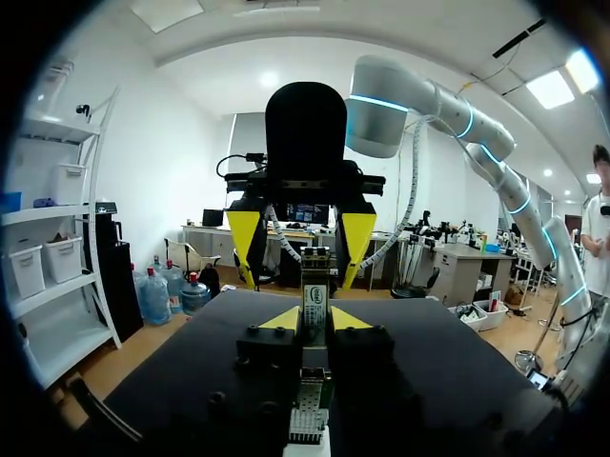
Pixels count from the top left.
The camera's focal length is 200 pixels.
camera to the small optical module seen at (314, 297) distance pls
Approximately 9.6 centimeters.
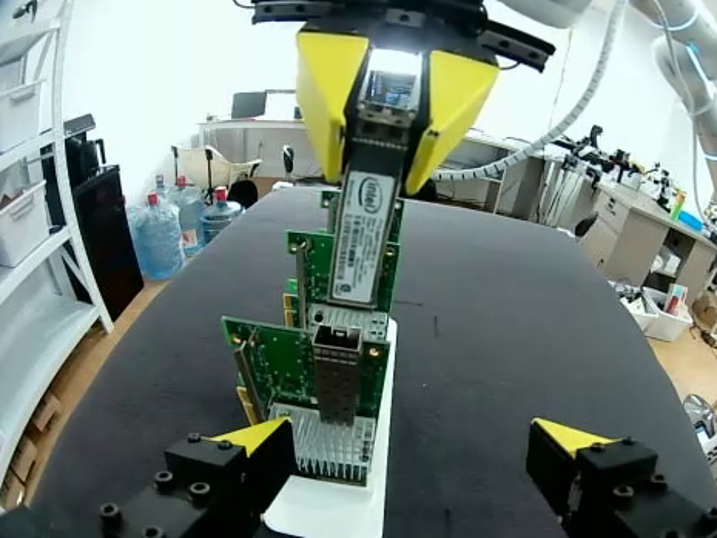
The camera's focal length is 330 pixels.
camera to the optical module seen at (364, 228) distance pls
Approximately 8.1 centimeters.
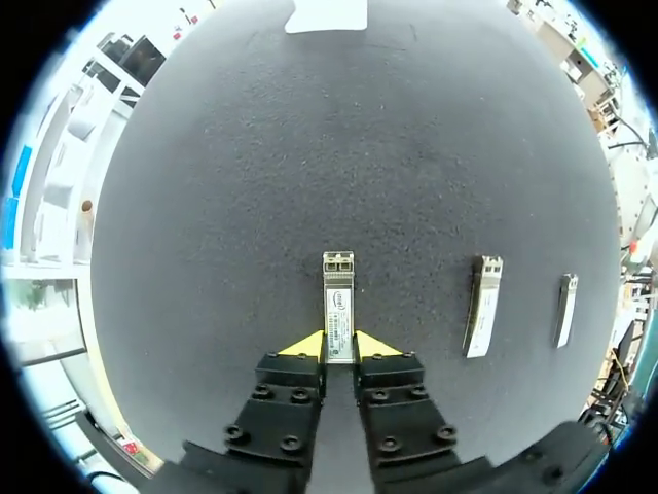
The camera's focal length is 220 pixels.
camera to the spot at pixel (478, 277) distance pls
Approximately 9.8 centimeters.
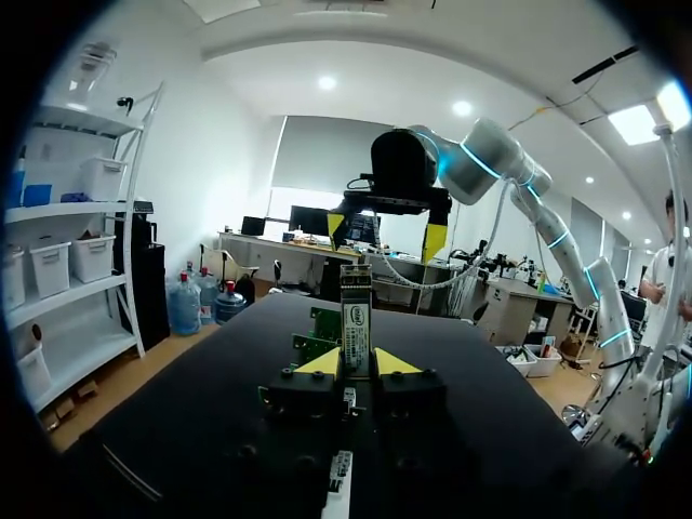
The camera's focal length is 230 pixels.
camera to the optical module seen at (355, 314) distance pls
Approximately 11.2 centimeters.
